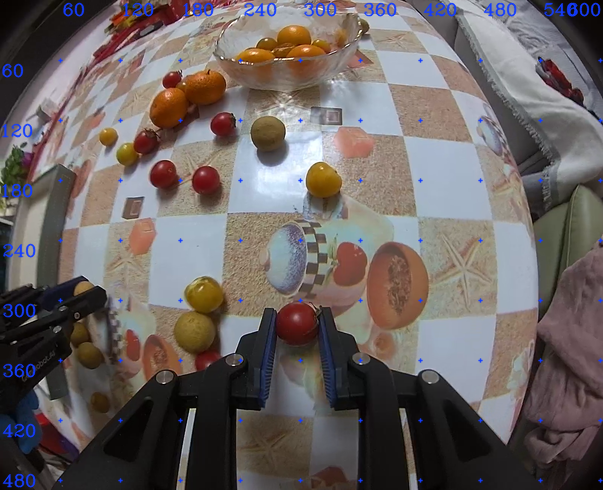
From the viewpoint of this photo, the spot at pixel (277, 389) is 129 mm away.
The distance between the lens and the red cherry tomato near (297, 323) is 103 mm.
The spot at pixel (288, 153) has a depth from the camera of 151 mm.
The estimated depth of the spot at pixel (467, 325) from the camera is 117 mm.
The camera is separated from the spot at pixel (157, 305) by 145 mm.
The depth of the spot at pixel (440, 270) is 127 mm.
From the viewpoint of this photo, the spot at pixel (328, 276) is 136 mm away.
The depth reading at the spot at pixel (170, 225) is 152 mm.
